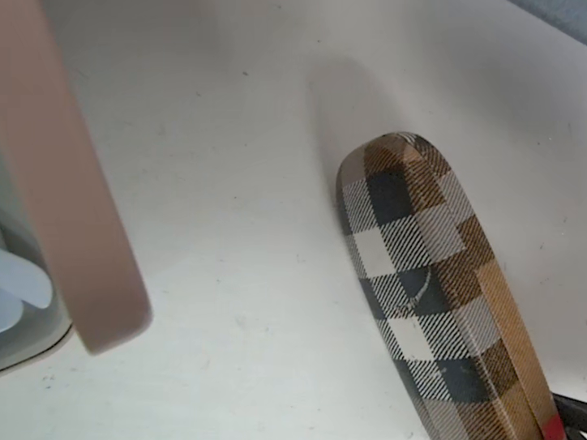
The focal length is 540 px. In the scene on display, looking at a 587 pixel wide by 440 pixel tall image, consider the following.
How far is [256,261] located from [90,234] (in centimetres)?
9.2

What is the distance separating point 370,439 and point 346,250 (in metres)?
0.074

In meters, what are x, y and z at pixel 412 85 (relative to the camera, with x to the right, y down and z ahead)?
(0.056, -0.058, 0.247)

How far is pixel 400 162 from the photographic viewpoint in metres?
0.188

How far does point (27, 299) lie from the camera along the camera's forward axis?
18.7 cm

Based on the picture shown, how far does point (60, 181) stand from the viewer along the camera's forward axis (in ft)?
0.422

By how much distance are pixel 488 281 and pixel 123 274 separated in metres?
0.115

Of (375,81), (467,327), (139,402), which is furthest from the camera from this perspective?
(375,81)

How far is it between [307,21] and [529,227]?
140 millimetres

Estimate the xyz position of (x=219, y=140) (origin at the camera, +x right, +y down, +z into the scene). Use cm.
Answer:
(-2.4, -2.7, 21.7)

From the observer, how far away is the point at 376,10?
0.804 ft

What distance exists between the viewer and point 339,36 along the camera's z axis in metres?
0.238

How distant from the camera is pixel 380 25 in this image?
0.804ft

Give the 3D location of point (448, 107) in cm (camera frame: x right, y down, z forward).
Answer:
(7.5, -5.1, 25.2)

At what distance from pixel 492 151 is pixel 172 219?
15.0 centimetres

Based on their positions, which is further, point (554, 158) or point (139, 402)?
point (554, 158)

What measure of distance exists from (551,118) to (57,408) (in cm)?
24.7

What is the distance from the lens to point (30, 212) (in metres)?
0.126

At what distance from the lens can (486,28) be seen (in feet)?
0.865

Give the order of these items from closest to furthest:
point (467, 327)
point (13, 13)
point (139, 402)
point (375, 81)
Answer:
point (13, 13), point (467, 327), point (139, 402), point (375, 81)

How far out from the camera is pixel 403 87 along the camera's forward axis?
0.245m

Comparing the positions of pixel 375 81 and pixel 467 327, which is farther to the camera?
pixel 375 81

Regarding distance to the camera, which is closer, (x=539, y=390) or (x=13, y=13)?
(x=13, y=13)
